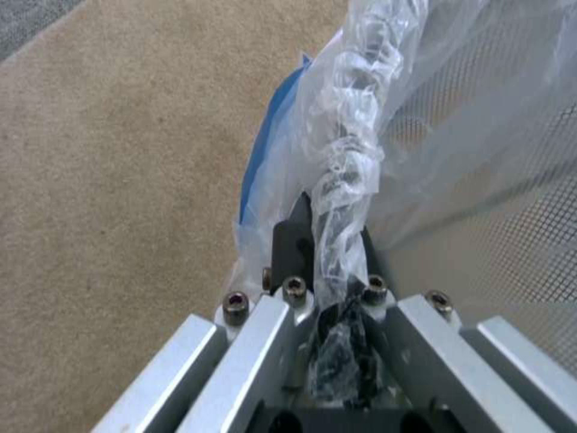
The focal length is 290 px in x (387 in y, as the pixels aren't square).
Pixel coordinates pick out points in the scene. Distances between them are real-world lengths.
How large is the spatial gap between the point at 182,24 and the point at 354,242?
0.47 meters

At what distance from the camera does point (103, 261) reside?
33.9 centimetres

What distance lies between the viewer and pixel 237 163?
0.42 metres

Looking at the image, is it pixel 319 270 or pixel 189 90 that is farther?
pixel 189 90

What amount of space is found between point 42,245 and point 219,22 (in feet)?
1.15

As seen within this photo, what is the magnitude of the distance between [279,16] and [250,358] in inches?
21.13

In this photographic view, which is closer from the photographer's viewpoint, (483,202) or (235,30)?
(483,202)

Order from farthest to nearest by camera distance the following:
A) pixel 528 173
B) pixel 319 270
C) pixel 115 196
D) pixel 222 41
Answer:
pixel 222 41
pixel 115 196
pixel 528 173
pixel 319 270

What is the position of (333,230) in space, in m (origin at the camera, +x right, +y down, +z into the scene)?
(0.016, 0.003, 0.107)

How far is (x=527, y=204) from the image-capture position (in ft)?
0.64

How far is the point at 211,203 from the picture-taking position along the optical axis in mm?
393

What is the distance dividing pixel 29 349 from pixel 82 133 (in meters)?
0.20

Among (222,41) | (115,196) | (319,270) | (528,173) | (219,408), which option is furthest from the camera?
(222,41)

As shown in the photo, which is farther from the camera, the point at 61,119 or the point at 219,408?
the point at 61,119

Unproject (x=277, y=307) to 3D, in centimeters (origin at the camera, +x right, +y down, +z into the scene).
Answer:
(-0.3, 2.0, 8.7)

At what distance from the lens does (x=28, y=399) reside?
0.29 meters

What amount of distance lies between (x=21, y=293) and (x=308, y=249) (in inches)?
14.14

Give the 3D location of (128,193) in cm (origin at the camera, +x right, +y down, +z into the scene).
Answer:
(-20.3, -2.4, 36.7)

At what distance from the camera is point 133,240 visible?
0.35m

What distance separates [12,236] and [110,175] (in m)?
0.11

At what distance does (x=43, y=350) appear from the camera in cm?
30.3

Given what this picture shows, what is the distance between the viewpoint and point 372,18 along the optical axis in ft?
0.39

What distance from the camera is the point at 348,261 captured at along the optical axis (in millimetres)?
104
